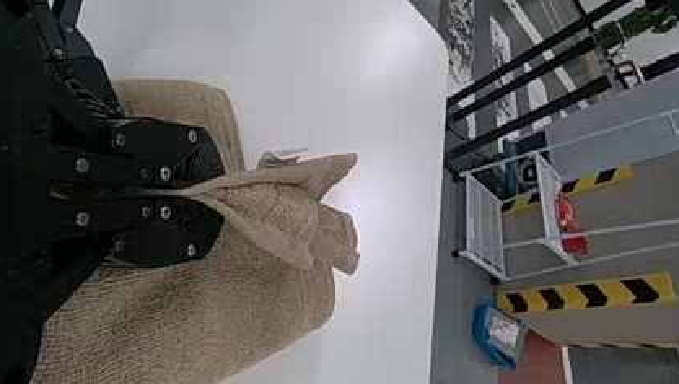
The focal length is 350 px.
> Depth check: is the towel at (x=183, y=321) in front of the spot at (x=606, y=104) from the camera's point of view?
Yes
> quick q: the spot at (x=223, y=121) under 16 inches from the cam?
Yes
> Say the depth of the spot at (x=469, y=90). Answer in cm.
~197 centimetres
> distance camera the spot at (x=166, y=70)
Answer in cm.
~30 centimetres
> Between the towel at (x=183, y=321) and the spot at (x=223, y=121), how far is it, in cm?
~15 centimetres
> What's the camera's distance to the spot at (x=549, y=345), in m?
~2.38 metres
